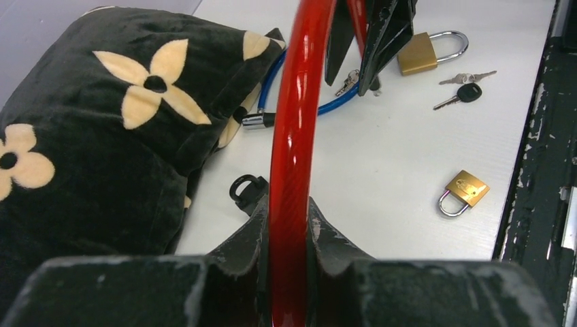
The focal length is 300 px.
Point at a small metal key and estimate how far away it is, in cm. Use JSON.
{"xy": [469, 92], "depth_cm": 39.8}
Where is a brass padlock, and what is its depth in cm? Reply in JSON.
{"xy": [417, 58], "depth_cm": 43.7}
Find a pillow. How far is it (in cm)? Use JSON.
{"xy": [126, 105], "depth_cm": 39.0}
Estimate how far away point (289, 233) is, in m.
0.100
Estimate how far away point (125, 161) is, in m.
0.384
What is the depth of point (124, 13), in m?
0.459
